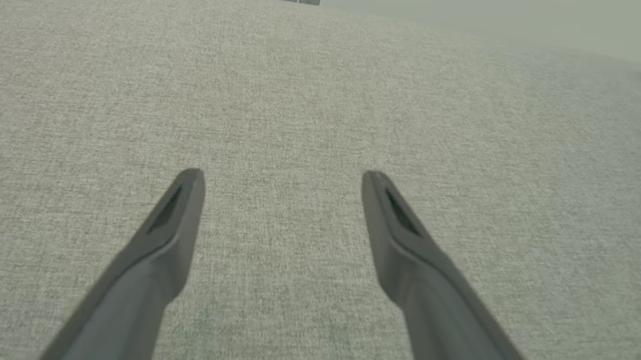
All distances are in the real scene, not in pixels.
point (3,119) distance from point (405,60)	27.1 centimeters
point (430,295) depth from viewpoint	7.4 centimeters
point (382,162) distance to camera	21.7 centimeters
more distant: point (85,2) or point (443,332)	point (85,2)
nearer item, point (317,35) vs point (3,119)	point (3,119)
